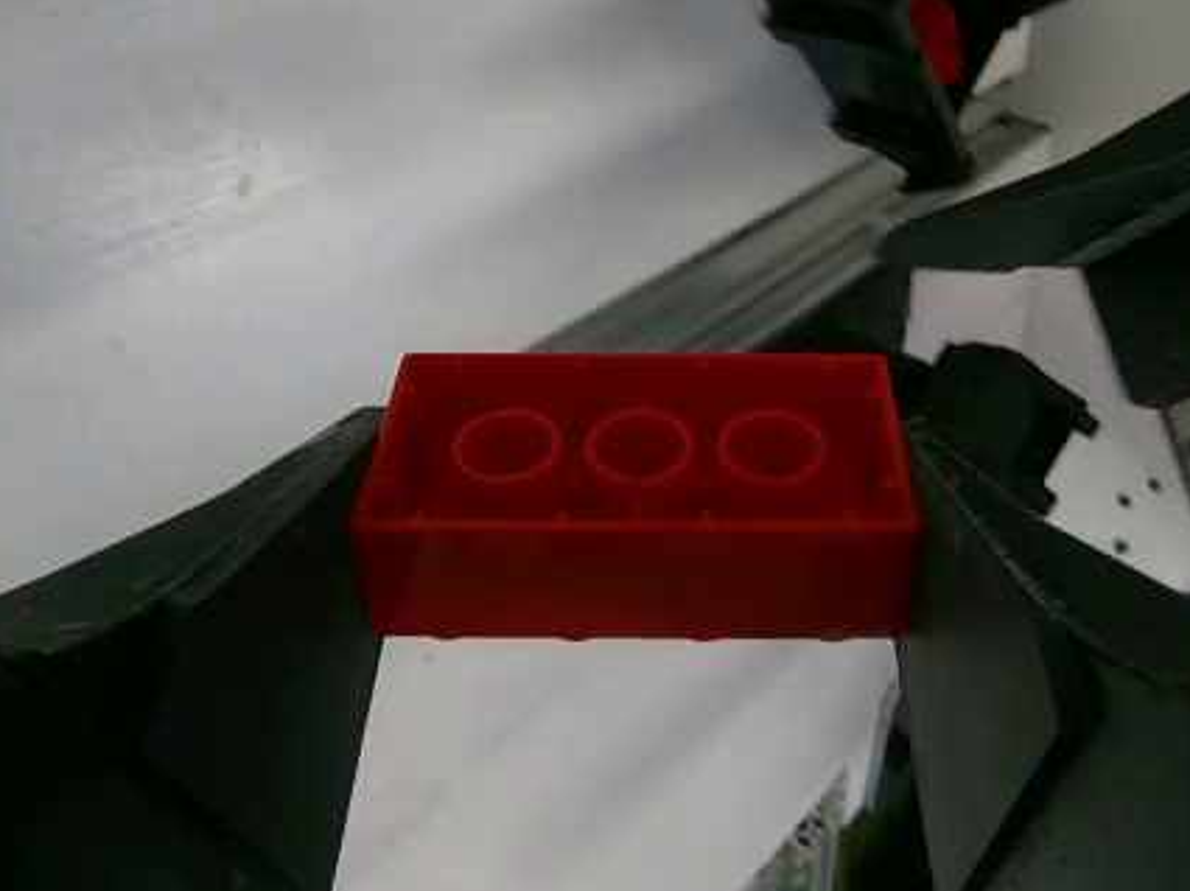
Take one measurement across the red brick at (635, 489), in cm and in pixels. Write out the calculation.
Physical size ≈ 3.5 cm
Opposite edges: (635, 354), (635, 637)
Size in the image = 637 - 354 = 283 px
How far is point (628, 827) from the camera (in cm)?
66.8
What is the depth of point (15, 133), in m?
0.275
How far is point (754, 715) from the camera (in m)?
0.755
